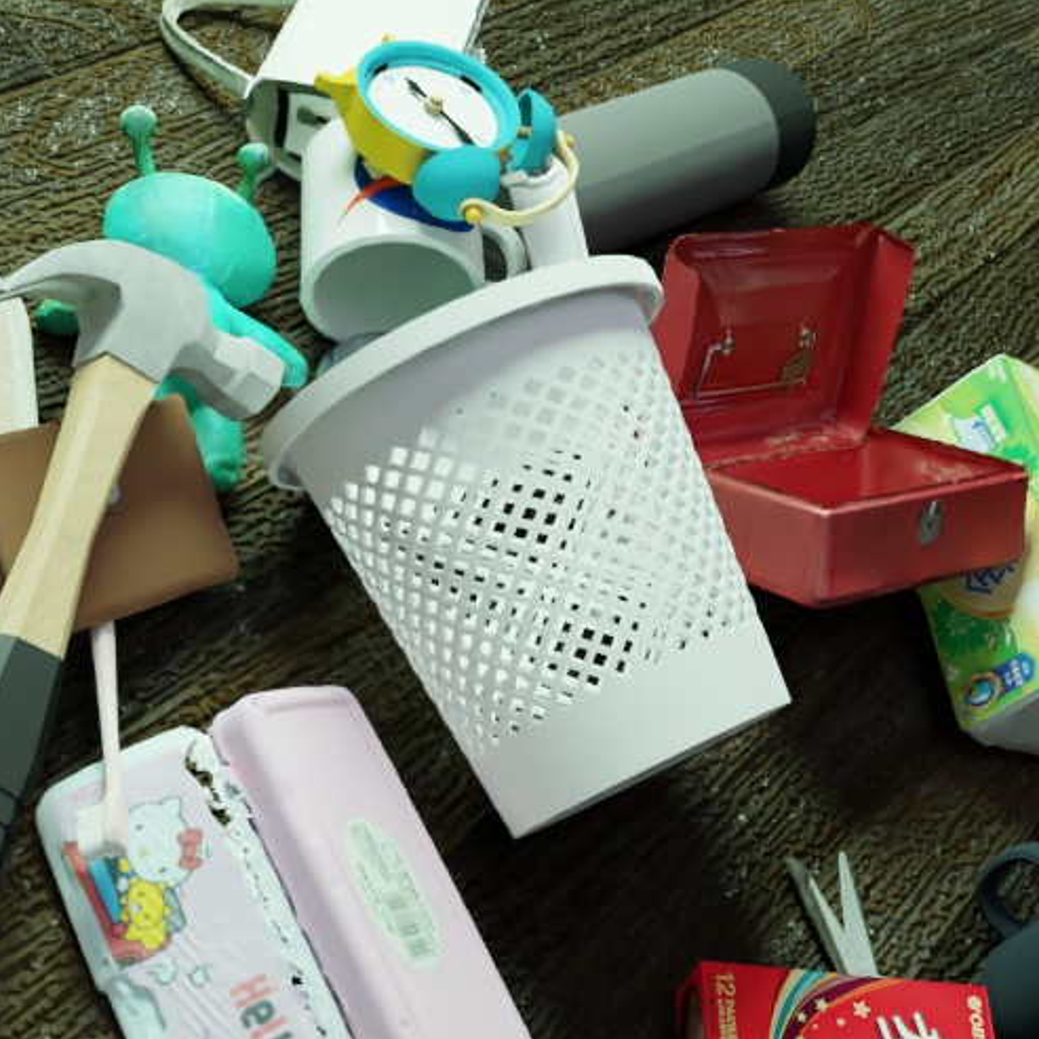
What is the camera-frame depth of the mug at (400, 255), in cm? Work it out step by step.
Edges: (342, 120), (342, 345)
True span parallel to the image plane ~ 11.5 cm
Span in the image = 345 - 120 = 225 px
Focal length ~ 1930 px
Distance from the camera = focal length * true span / span in the image = 1930 * 11.5 / 225 = 98.6 cm
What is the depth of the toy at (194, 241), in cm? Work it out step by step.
Edges: (133, 106), (228, 491)
True span parallel to the image plane ~ 18.8 cm
Span in the image = sqrt((228 - 133)**2 + (491 - 106)**2) = 397 px
Distance from the camera = focal length * true span / span in the image = 1930 * 18.8 / 397 = 91.4 cm
